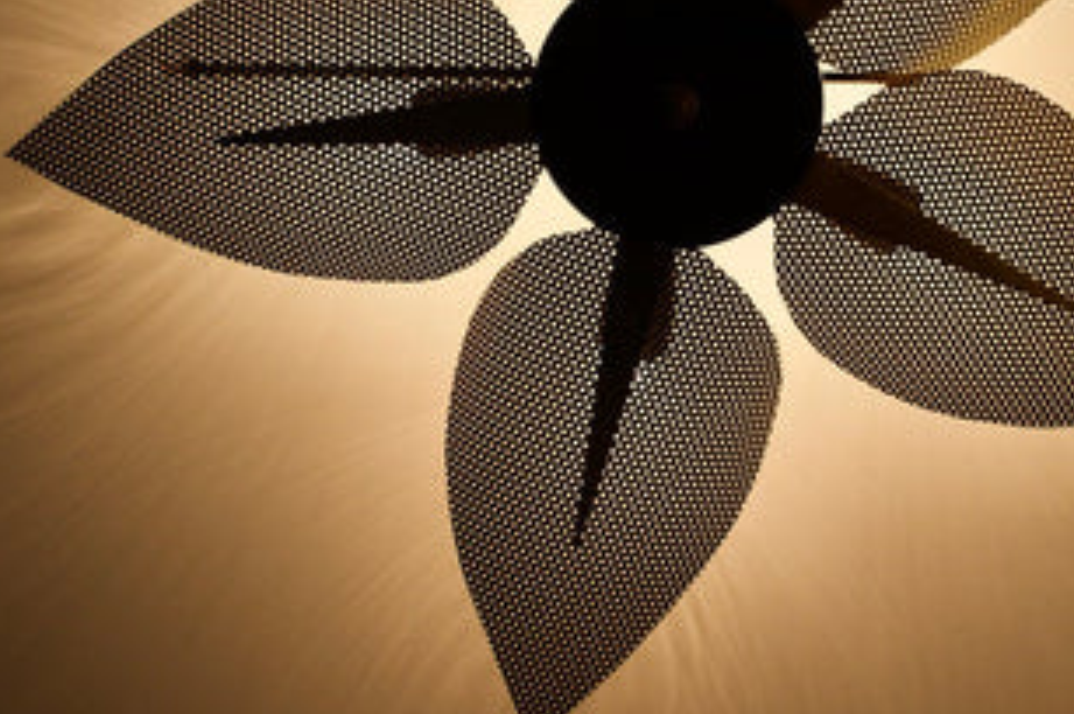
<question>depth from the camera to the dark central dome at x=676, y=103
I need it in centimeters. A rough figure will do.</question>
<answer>75cm</answer>
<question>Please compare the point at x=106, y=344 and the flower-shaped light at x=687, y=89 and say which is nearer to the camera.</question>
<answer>The flower-shaped light at x=687, y=89</answer>
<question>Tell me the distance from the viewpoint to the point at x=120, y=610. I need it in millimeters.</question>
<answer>1039mm</answer>
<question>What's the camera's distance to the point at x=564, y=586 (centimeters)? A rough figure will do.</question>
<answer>80cm</answer>
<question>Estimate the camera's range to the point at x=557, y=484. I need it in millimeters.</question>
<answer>802mm</answer>
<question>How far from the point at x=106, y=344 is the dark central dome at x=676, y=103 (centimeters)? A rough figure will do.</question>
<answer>47cm</answer>
